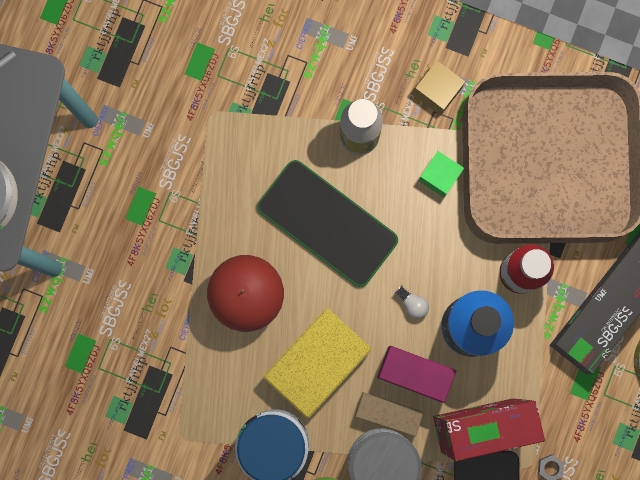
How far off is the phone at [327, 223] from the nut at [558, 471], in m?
0.37m
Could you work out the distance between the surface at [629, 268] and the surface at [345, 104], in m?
0.36m
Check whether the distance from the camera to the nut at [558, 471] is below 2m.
yes
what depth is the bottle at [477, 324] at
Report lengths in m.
1.40m
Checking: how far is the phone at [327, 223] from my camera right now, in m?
1.55m
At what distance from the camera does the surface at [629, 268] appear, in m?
1.51m
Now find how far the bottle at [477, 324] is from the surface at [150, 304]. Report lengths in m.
0.38m
